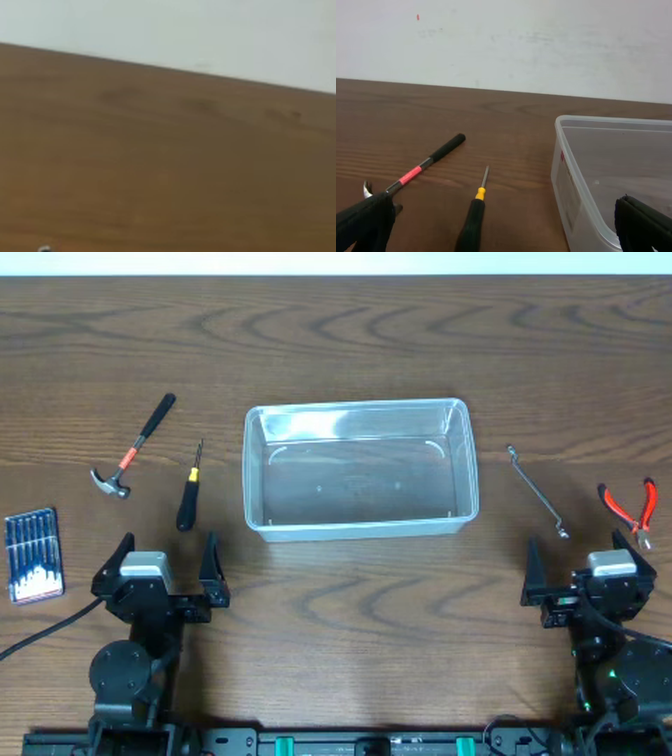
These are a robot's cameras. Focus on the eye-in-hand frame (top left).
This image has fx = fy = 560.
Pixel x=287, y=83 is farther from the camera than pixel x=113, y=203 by 0.242 meters.
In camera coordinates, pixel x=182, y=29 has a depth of 0.600 meters.
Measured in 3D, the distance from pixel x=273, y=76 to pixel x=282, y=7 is 0.077 meters.
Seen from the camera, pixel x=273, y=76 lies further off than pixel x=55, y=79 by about 0.086 meters.
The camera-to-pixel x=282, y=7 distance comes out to 0.598 meters.
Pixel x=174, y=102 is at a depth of 0.560 meters.
